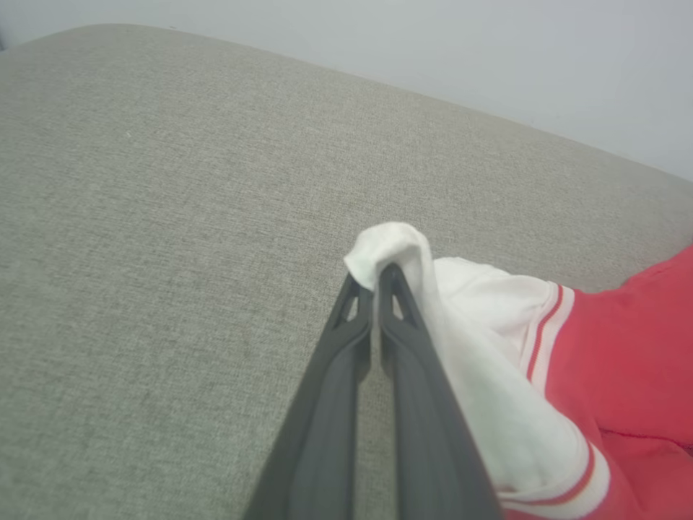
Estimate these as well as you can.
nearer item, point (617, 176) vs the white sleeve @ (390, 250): The white sleeve @ (390, 250).
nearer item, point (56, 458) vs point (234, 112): Point (56, 458).
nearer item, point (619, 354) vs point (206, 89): Point (619, 354).
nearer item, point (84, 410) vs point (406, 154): Point (84, 410).
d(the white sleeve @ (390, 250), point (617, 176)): 39.9 cm.
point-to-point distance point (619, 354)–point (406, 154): 20.6 cm.
